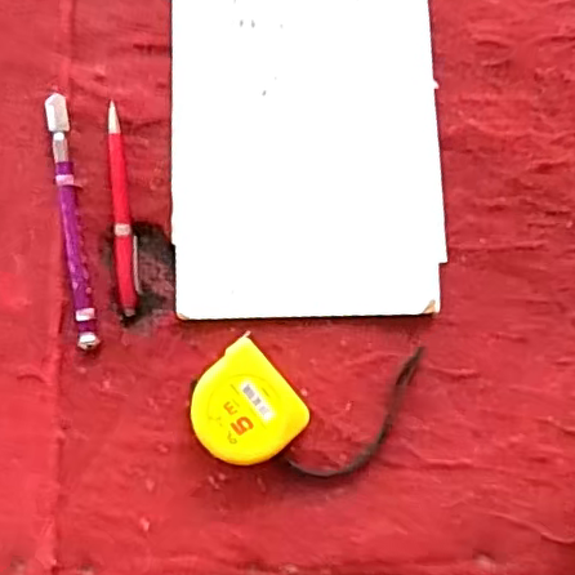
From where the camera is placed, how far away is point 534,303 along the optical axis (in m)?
0.52

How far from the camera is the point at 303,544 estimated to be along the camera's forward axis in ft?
1.63

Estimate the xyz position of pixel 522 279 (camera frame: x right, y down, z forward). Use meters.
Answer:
(0.163, -0.006, 0.518)

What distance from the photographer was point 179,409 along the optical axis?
49.1 centimetres

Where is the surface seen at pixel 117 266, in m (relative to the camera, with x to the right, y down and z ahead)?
(-0.113, -0.014, 0.488)

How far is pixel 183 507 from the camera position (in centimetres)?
48.9

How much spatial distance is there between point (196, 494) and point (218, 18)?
0.32 m

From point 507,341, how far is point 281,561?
212 mm

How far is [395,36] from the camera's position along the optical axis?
1.690 ft

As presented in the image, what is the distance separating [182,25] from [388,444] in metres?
0.32

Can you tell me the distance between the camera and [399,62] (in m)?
0.52

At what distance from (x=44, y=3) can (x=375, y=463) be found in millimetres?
385

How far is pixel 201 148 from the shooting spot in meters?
0.50

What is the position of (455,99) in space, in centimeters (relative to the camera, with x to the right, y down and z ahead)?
(11.7, -13.1, 51.4)

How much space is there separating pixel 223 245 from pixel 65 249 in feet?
0.34

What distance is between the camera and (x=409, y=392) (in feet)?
1.66

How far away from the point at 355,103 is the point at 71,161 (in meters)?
0.20

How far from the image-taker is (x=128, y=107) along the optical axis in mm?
495
